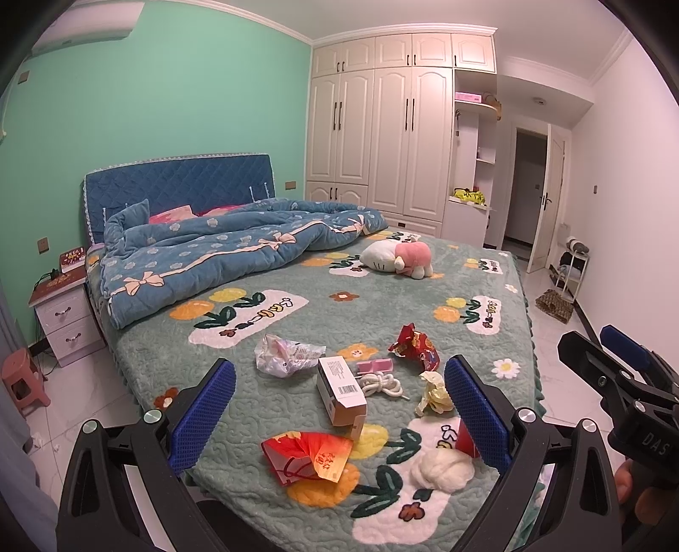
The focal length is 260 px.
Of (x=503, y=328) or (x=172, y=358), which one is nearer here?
(x=172, y=358)

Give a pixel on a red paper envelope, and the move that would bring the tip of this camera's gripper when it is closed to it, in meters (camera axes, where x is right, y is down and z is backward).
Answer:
(307, 455), offset (-0.037, 0.164, -0.140)

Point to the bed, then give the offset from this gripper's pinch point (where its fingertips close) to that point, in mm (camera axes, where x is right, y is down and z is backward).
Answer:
(500, 314), offset (501, 34, -563)

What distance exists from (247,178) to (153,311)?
6.223 feet

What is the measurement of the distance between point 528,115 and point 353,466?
14.773 ft

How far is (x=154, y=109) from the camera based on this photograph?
1223 millimetres

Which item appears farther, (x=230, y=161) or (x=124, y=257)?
(x=230, y=161)

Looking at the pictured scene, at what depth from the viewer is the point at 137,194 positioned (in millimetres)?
1339

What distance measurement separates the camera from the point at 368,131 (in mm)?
2282

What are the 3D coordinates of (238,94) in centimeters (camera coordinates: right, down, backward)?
(-91.8, -182.3, -176.9)

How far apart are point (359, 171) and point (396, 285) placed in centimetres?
205.5

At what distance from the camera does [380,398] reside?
434 millimetres

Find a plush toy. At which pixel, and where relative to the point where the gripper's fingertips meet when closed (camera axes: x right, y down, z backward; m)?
(397, 258), offset (0.218, -0.157, -0.813)

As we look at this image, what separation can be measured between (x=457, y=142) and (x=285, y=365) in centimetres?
262.6

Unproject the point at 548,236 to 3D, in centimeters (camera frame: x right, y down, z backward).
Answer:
(292.9, -77.8, -271.1)

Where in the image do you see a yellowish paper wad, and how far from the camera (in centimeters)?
(434, 393), 38.9 centimeters

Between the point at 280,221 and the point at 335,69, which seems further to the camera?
the point at 335,69

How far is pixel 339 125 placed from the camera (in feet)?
7.91

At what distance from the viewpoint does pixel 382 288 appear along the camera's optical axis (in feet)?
2.86

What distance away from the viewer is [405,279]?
936 millimetres

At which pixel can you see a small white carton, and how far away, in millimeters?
[341, 391], 366 millimeters

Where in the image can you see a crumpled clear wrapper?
[281,355]

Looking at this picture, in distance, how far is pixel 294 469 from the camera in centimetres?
27.0
